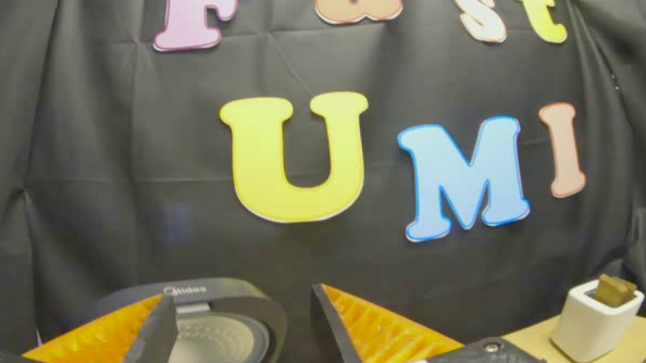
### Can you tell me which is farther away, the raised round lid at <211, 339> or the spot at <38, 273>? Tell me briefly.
The more distant is the spot at <38, 273>.

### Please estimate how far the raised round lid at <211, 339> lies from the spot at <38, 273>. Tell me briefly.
roughly 0.695 metres

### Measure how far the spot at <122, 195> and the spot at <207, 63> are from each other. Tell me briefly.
About 0.443 metres apart.

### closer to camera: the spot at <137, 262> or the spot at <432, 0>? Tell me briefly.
Pretty sure it's the spot at <137, 262>.

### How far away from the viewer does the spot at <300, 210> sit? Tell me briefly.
Its depth is about 0.797 metres.

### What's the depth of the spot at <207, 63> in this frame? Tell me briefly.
Roughly 0.810 metres from the viewpoint.

